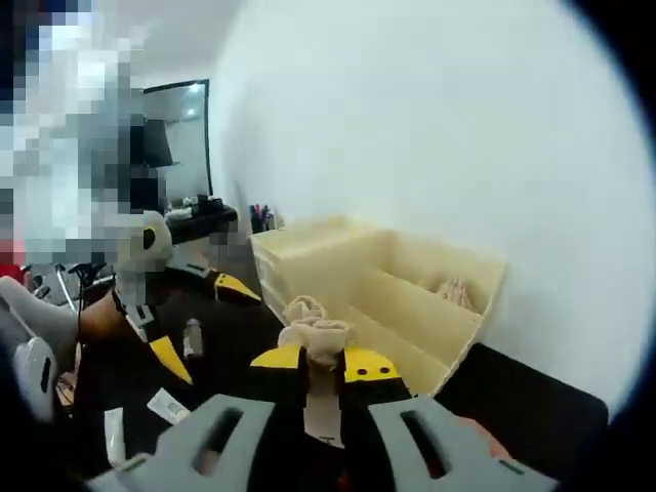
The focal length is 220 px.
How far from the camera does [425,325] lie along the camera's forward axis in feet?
0.813

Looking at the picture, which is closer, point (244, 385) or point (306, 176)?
point (244, 385)

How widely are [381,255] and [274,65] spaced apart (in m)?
0.736

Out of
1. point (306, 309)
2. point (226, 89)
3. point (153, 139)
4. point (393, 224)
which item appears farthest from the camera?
point (226, 89)

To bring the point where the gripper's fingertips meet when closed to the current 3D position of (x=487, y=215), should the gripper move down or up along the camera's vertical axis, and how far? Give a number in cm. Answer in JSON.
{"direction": "up", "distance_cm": 9.5}

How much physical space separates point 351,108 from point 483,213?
1.039ft

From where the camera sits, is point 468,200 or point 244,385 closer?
point 244,385

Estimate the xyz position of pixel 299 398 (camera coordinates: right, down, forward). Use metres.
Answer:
(-0.009, 0.055, 0.064)

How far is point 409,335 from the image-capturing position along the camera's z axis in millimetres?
264

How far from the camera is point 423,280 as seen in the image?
1.045 ft

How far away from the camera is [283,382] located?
0.223ft

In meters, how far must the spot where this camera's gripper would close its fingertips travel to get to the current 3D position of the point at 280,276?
0.170

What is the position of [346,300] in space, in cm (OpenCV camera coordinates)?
(3.5, 9.2, 35.3)

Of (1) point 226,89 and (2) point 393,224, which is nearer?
(2) point 393,224

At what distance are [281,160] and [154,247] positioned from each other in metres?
0.565

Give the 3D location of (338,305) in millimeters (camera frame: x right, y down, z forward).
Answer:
(19, 90, 315)

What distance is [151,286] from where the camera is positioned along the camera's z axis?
18.1cm

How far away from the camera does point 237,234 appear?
1.452 m

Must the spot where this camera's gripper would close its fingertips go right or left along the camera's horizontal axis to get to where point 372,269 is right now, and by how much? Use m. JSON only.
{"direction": "right", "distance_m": 0.058}

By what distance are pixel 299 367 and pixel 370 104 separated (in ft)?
1.354

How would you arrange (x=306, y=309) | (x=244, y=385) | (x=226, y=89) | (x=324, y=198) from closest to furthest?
1. (x=244, y=385)
2. (x=306, y=309)
3. (x=324, y=198)
4. (x=226, y=89)

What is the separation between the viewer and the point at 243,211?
1.206m

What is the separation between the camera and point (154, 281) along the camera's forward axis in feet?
0.621

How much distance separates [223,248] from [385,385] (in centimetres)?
77.3

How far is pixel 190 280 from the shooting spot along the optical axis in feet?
0.690

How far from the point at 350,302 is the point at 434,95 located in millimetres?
361

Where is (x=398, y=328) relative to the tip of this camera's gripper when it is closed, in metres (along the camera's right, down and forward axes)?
(0.090, 0.061, 0.149)
